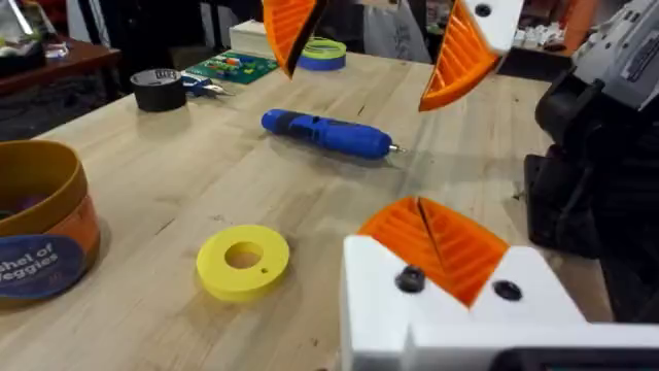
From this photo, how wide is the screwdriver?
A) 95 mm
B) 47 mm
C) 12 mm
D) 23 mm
B
